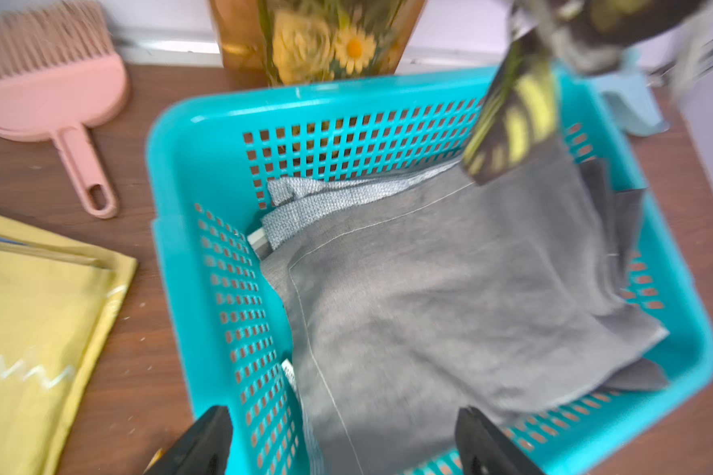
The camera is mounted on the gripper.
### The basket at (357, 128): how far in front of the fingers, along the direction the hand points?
About 15.3 centimeters

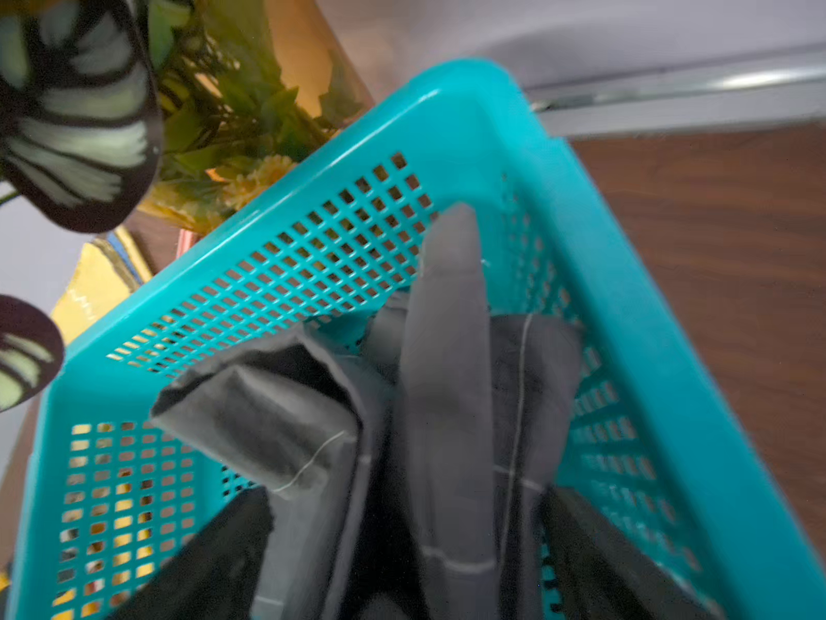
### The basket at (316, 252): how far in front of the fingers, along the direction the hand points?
About 12.0 centimeters

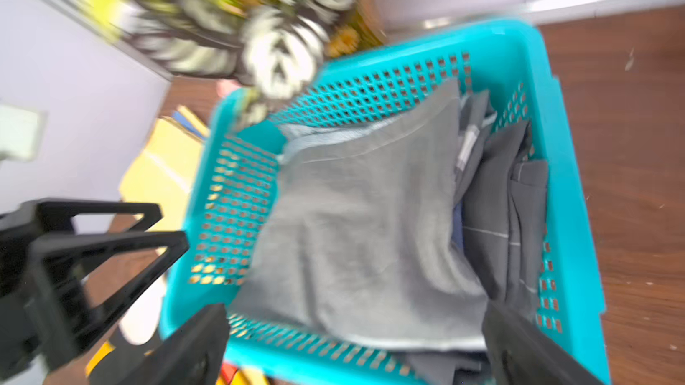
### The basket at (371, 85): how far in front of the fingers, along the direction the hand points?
About 23.2 centimeters

